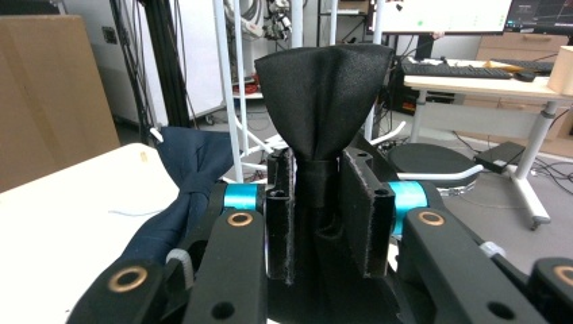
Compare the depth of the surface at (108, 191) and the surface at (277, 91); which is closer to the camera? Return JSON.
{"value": "surface at (277, 91)"}
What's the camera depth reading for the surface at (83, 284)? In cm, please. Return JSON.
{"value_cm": 35.7}
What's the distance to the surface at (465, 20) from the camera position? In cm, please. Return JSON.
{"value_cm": 134.5}
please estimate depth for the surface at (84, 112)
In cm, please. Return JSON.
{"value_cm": 173.5}
